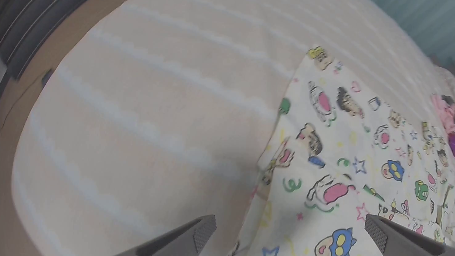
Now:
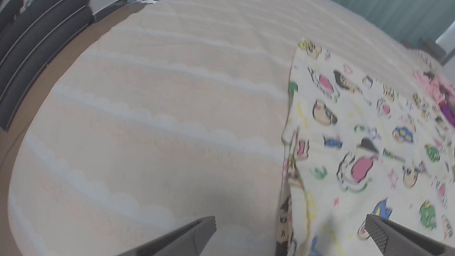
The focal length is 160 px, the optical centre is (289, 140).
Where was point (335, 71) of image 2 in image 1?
[340, 88]
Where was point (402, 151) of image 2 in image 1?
[385, 188]
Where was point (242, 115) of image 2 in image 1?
[222, 133]
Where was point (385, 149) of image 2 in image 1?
[367, 185]
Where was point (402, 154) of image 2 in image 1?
[383, 192]
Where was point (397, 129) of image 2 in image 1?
[389, 163]
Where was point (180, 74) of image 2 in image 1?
[172, 76]
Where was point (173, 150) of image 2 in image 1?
[154, 161]
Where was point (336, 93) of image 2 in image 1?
[332, 115]
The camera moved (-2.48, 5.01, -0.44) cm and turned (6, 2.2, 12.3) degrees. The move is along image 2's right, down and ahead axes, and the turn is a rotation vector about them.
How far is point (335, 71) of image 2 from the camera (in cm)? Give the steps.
In image 1: (340, 88)
Lens distortion: too large to triangulate
Depth: about 27.3 cm
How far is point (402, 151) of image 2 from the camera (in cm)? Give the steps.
In image 1: (385, 188)
Lens distortion: too large to triangulate
Depth: about 22.6 cm
